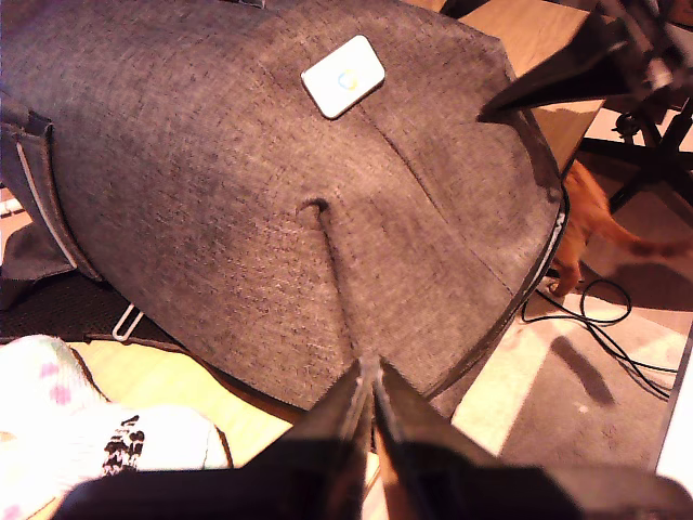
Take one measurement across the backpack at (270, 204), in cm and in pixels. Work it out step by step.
Real span ≈ 33.3 cm
Opposite edges: (61, 204), (557, 204)
Apparent span = 557 - 61 = 496 px
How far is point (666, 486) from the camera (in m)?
0.05
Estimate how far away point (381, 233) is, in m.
0.25
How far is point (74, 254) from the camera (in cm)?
36.2
